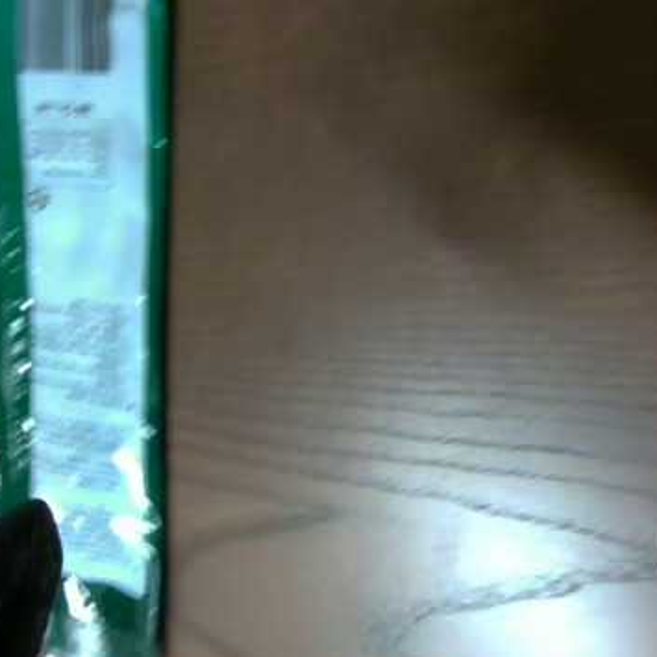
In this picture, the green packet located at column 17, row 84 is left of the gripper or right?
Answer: Left.
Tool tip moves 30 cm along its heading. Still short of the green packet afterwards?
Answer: No.
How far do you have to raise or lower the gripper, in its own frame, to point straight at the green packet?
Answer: 6.3 cm up.
